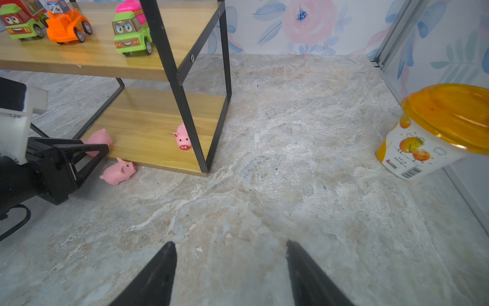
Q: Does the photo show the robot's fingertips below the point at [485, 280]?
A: No.
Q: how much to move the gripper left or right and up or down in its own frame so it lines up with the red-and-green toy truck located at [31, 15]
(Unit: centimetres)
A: The gripper should go 24.0 cm left and 13.4 cm up.
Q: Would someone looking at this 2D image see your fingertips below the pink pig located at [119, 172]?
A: Yes.
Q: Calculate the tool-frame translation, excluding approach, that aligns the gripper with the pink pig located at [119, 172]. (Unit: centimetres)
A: The sideways and vertical offset from the gripper's axis to the pink pig located at [119, 172] is 17.8 cm left and 6.5 cm down.
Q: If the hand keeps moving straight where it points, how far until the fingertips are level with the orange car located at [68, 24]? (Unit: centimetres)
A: Around 17.3 cm to go.
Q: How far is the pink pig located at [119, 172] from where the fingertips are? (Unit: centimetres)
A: approx 25.8 cm
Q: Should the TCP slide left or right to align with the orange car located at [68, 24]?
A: Left.
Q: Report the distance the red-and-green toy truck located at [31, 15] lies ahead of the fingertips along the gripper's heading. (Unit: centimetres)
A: I'd say 19.8 cm.
